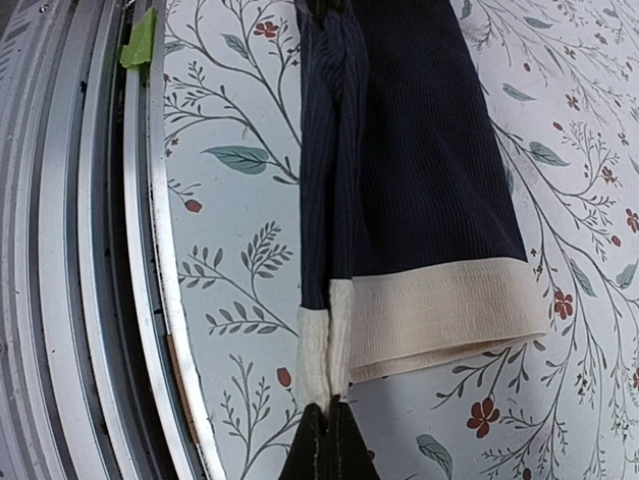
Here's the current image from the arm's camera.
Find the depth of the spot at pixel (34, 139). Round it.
approx. 0.16 m
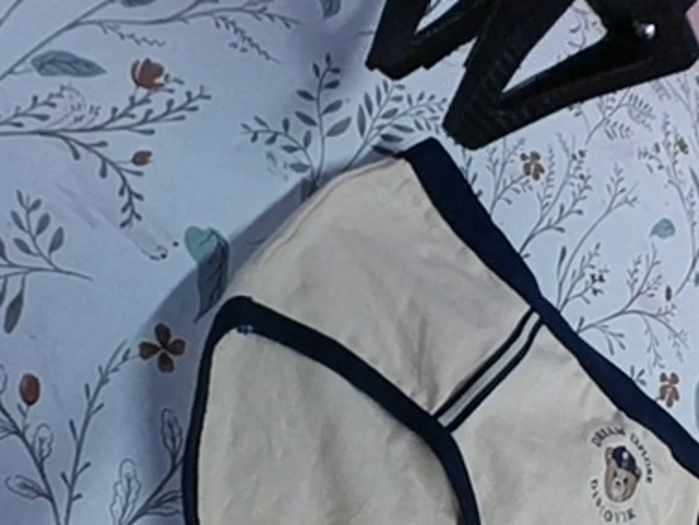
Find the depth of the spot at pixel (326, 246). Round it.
approx. 0.20 m
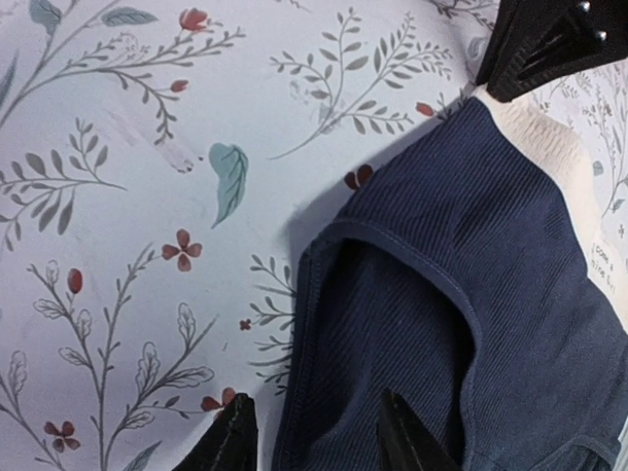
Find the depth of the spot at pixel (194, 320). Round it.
approx. 0.11 m
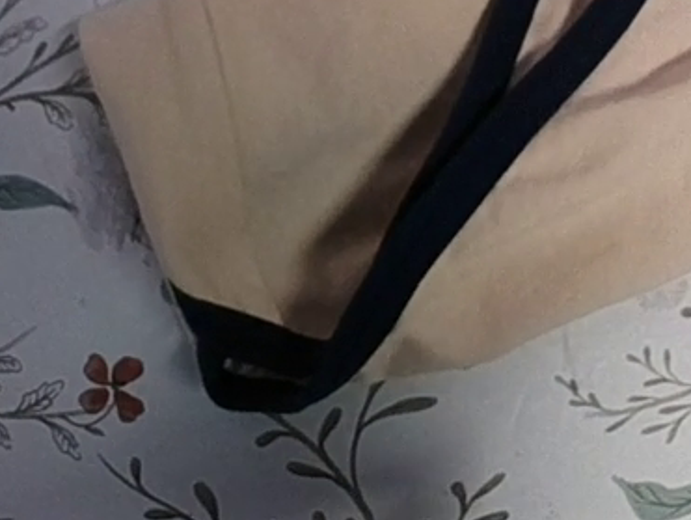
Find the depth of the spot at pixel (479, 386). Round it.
approx. 0.12 m
